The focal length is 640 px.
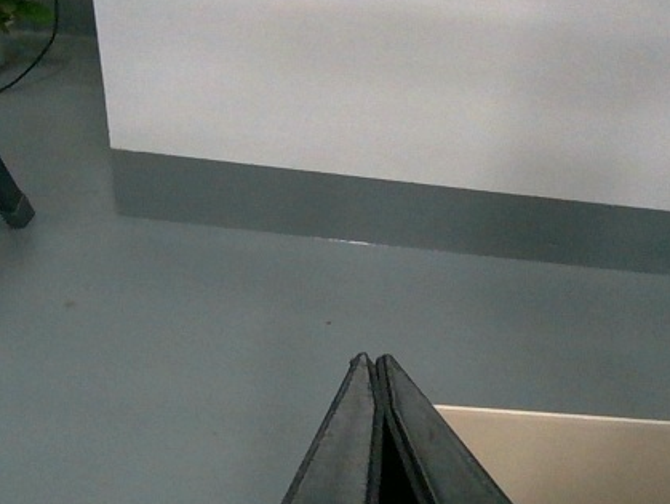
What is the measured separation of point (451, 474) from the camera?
0.073 m

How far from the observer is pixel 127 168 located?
0.990 meters

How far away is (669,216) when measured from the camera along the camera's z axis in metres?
1.049

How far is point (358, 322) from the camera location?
0.909 meters

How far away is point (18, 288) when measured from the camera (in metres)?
0.888

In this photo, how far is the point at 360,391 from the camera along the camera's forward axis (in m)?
0.087

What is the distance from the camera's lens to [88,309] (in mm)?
872

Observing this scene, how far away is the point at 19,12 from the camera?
1373 millimetres

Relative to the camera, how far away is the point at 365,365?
9.3 centimetres

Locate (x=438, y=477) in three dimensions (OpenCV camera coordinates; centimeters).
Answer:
(1.2, 2.5, 7.2)
